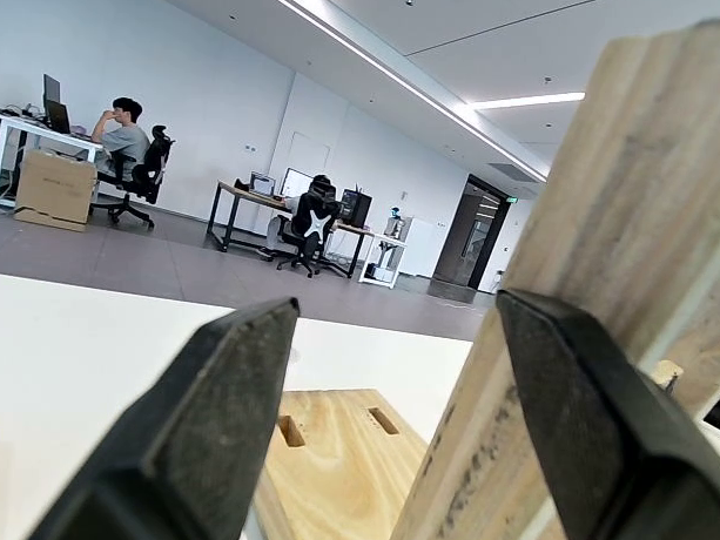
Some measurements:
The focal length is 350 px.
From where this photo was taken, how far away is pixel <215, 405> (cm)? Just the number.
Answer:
6.1
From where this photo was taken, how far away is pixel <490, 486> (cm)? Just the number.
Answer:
10.0
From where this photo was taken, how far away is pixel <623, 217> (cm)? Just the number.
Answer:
7.8
